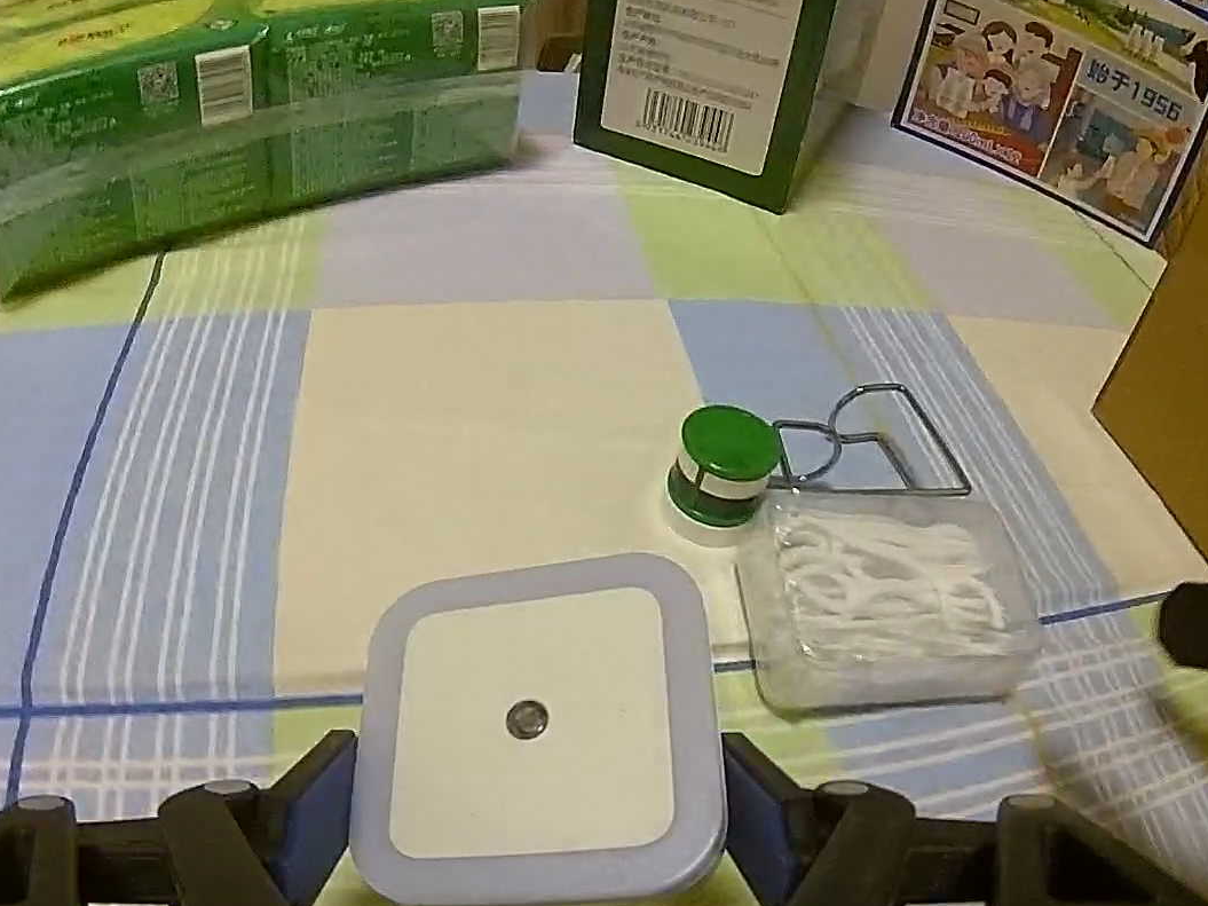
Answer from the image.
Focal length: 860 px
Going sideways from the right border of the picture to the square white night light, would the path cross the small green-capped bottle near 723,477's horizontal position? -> yes
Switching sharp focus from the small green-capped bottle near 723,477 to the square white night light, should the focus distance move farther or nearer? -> nearer
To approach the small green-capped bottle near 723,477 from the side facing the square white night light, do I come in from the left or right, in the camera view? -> left
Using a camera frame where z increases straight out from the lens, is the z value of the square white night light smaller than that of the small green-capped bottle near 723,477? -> yes
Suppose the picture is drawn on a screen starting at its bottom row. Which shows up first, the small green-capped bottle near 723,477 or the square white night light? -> the square white night light
